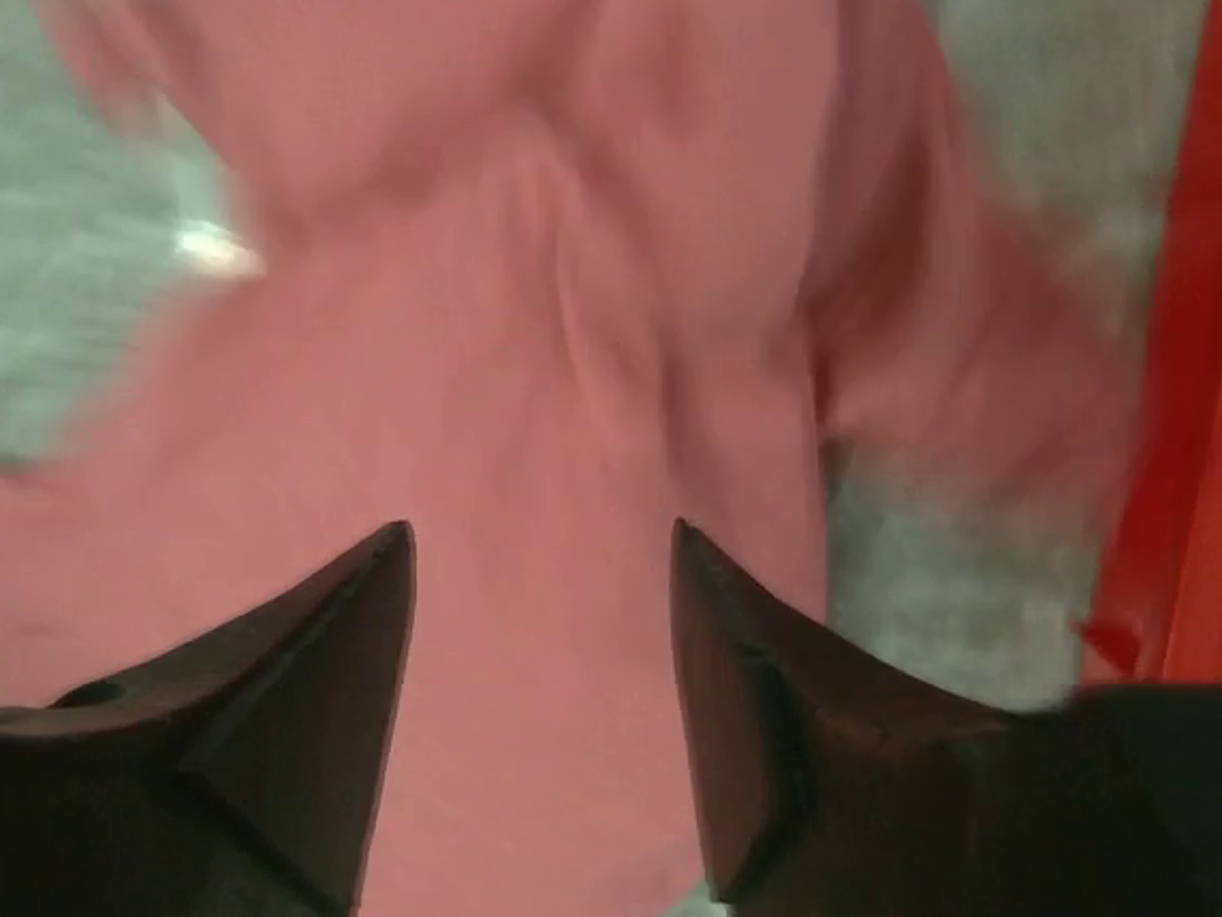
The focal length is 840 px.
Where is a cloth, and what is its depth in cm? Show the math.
Pixel: (620, 219)
Edge pixels: (65, 444), (1126, 444)
Size in the image = 1126 - 65 = 1061 px
Actual size ≈ 40.0 cm
Depth = focal length * actual size / size in the image = 840 * 40.0 / 1061 = 31.7 cm
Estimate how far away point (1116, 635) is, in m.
0.273
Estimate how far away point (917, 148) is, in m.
0.276
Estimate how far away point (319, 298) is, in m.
0.313
